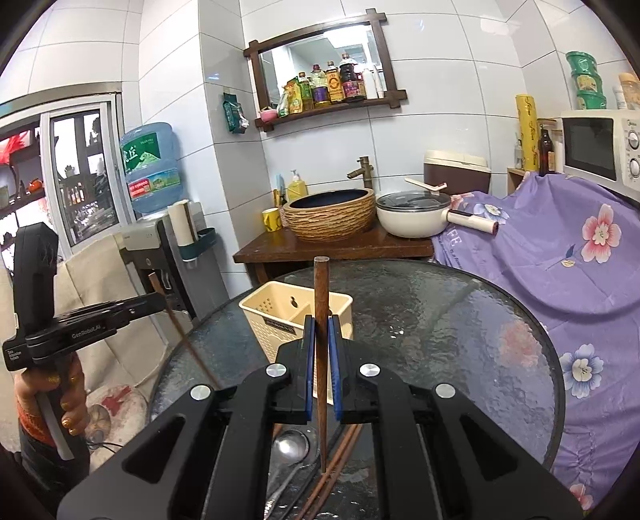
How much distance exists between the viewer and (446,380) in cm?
30.2

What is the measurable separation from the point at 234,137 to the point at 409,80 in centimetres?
87.7

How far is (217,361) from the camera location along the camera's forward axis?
1.429ft

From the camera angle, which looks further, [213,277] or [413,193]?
[213,277]

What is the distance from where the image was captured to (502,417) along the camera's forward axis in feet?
0.688

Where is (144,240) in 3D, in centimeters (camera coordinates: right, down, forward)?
(-72.7, -7.7, 83.3)

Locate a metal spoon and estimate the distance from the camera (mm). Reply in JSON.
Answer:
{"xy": [290, 446], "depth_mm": 240}

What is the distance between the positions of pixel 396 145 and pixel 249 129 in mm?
746

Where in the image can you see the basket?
(280,316)

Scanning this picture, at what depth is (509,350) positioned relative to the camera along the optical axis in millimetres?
306

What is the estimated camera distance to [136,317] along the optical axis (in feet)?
0.552

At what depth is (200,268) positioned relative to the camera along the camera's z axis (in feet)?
3.372

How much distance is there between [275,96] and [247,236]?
0.776 meters

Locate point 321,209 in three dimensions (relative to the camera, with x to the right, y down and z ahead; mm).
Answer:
(8, -173, 847)

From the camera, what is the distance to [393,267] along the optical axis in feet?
2.204

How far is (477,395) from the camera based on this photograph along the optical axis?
0.848 feet

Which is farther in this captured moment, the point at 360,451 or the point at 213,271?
the point at 213,271

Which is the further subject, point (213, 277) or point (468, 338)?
point (213, 277)

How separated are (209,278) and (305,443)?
3.263 feet
